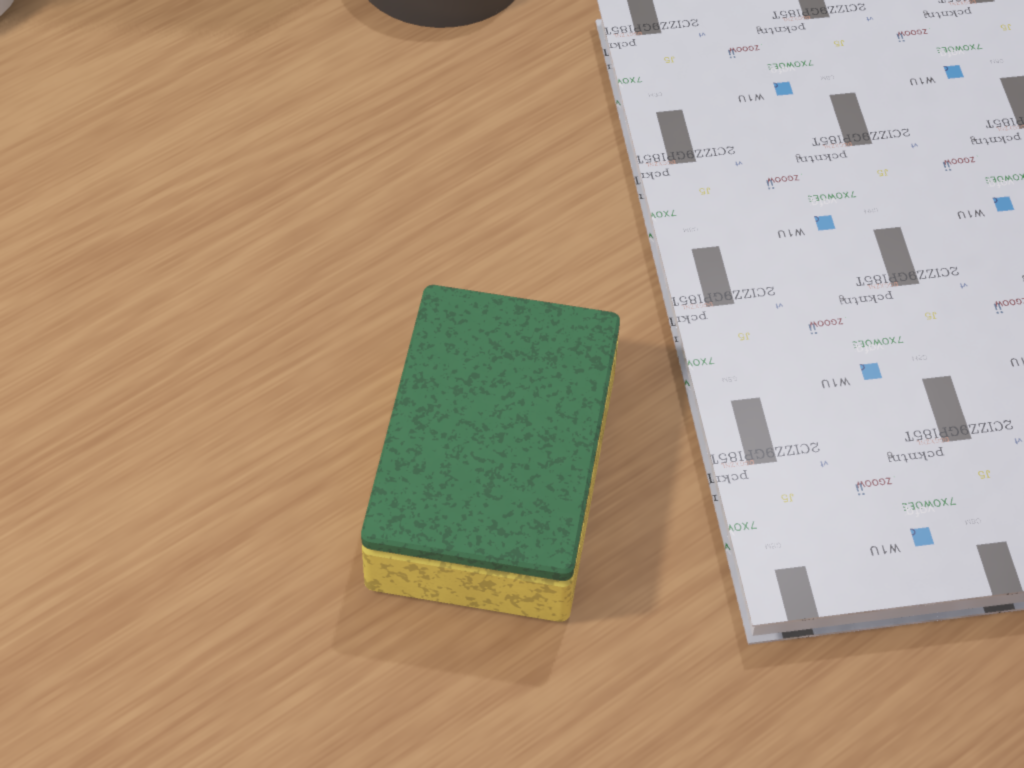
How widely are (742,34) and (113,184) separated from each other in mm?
215

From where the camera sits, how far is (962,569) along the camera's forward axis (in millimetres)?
584

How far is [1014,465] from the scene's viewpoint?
60.5cm

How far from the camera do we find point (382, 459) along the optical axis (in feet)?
1.904

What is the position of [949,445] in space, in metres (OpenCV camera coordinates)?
(0.127, 0.018, 0.608)

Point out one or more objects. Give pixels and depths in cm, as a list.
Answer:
- sponge (491, 453): 58.2 cm

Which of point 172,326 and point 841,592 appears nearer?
point 841,592

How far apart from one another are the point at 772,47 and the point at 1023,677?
236 mm

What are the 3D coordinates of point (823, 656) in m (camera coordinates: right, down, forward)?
(0.086, 0.076, 0.580)

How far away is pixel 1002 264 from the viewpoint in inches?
25.52

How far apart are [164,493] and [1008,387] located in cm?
25.1

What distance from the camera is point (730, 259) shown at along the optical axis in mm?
647

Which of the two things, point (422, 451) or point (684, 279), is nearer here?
point (422, 451)

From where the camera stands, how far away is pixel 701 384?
0.619 m

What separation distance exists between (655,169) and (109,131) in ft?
0.591

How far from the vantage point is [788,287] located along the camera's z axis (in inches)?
25.25

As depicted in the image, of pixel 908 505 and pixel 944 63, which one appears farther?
pixel 944 63

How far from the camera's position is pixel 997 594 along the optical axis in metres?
0.580
